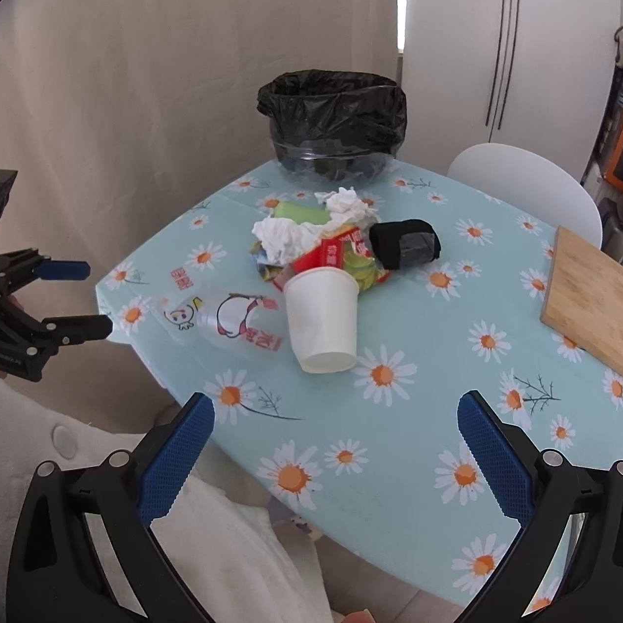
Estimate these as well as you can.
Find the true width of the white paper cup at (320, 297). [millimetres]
about 67 millimetres
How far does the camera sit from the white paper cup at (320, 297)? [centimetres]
about 29.0 centimetres
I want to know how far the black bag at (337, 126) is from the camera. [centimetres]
about 38.1 centimetres
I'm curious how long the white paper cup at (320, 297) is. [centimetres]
about 10.5 centimetres
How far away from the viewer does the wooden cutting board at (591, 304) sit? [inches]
about 12.7 inches
